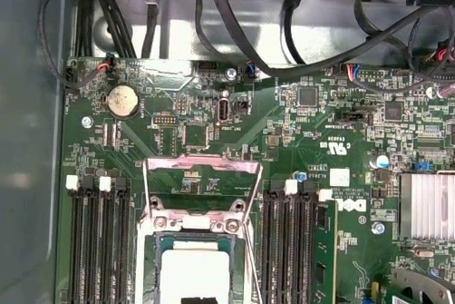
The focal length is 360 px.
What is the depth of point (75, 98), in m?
0.24
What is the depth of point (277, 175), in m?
0.24
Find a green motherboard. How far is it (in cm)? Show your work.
Location: (314, 152)
Opposite edges: (59, 211), (405, 216)
Size in pixels = sqrt((405 - 59)**2 + (216 - 211)**2) = 346 px
Physical size ~ 22.7 cm
Distance = focal length * physical size / size in pixels = 360 * 22.7 / 346 = 23.6 cm
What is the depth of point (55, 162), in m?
0.23
